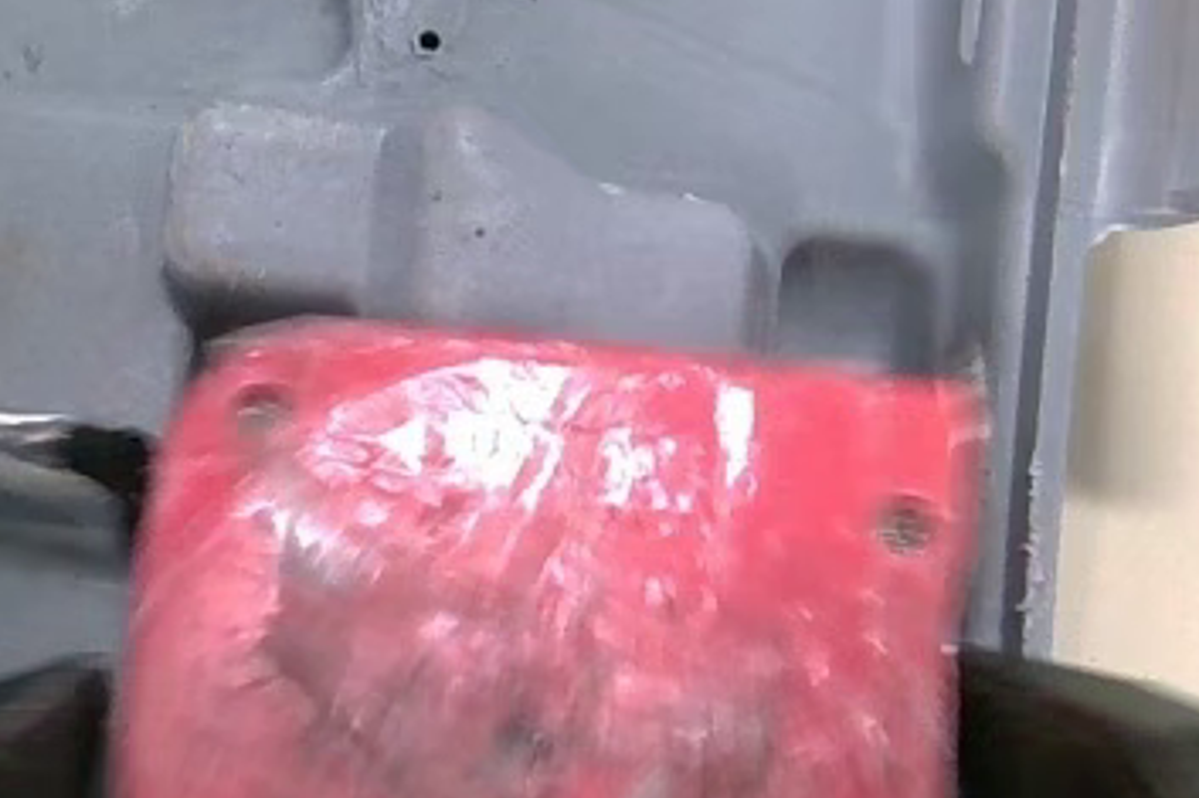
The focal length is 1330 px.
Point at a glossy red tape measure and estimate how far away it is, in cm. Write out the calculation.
Position in the image: (531, 755)
Opposite edges: (119, 717), (947, 796)
Size in the image = sqrt((947 - 119)^2 + (796 - 717)^2) = 832 px
Actual size ≈ 5.5 cm
Distance from the camera = focal length * actual size / size in the image = 1330 * 5.5 / 832 = 8.8 cm
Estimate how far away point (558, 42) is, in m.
0.111
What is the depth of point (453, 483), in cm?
9.0
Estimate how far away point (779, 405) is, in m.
0.091
